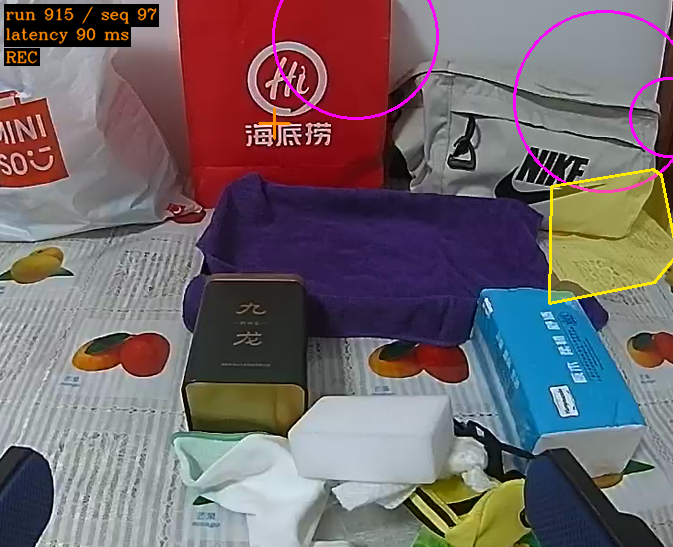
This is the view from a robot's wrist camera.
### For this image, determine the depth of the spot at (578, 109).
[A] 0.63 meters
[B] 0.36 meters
A

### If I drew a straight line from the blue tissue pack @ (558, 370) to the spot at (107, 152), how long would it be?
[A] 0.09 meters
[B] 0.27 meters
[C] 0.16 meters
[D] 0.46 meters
D

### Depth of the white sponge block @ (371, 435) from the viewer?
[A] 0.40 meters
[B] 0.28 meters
B

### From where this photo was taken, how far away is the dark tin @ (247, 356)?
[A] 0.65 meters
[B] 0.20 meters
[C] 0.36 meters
C

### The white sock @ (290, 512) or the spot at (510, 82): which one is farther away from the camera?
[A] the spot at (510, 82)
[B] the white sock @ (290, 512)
A

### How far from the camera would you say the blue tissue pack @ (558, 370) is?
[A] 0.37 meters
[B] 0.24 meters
A

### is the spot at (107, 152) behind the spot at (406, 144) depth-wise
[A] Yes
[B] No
B

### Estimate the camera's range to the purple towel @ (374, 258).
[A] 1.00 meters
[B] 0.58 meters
B

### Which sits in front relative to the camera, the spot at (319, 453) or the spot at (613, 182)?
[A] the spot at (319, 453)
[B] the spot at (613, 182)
A

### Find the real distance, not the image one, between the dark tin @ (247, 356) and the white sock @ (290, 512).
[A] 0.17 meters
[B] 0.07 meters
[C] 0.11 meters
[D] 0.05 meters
C

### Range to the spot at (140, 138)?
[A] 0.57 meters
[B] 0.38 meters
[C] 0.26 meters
A

